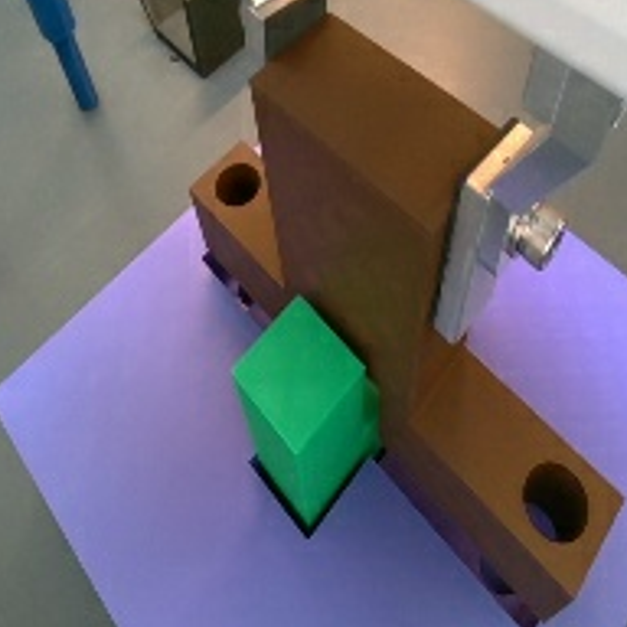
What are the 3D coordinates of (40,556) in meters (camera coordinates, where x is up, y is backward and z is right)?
(-0.088, -0.248, -0.130)

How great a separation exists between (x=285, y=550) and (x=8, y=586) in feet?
0.480

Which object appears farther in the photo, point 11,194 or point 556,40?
point 11,194

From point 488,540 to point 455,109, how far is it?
109mm

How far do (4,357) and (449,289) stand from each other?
268mm

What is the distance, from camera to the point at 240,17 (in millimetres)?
384

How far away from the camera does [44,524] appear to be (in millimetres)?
254

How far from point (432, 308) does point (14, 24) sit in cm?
43.6

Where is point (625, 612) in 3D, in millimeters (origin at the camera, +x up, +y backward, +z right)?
(-80, -175, 111)

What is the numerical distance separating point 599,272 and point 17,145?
0.374m

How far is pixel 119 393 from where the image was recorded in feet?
0.722

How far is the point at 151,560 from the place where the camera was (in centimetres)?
19.1

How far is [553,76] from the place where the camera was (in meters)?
0.090

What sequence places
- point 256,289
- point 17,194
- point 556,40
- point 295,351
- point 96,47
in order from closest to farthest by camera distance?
point 556,40, point 295,351, point 256,289, point 17,194, point 96,47

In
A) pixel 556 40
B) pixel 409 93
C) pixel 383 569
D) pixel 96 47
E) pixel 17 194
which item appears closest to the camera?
pixel 556 40

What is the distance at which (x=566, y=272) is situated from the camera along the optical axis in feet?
0.765

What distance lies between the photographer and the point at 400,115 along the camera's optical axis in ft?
0.429

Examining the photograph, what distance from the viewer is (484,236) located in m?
0.112

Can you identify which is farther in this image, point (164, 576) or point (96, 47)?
point (96, 47)

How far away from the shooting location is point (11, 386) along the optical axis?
22.4 cm

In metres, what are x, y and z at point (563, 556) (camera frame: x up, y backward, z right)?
(-0.056, -0.151, 0.076)

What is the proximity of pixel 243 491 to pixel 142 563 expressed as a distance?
4.1 centimetres

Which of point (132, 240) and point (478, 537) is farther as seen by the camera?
point (132, 240)
